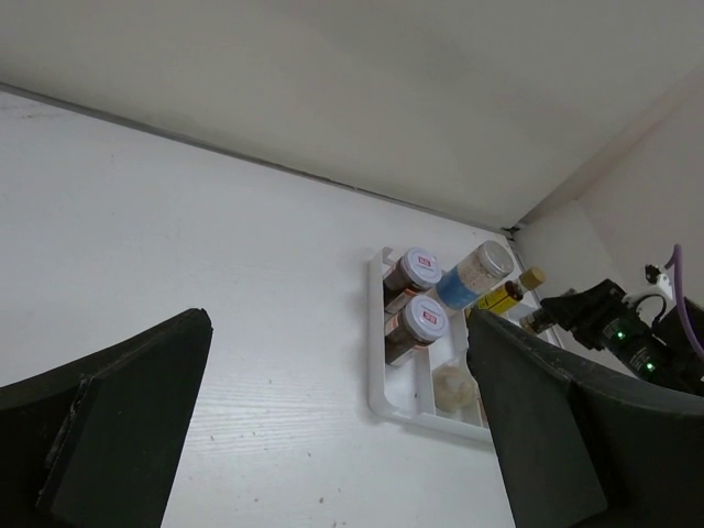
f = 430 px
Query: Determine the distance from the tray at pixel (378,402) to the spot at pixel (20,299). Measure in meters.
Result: 0.392 meters
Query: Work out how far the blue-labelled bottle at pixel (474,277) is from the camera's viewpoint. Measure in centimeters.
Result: 61.4 centimeters
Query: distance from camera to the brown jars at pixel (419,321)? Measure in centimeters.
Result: 53.0 centimeters
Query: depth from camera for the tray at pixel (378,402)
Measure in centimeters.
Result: 52.9 centimeters
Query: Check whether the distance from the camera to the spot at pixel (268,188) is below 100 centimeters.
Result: Yes
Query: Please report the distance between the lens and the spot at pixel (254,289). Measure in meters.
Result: 0.548 meters
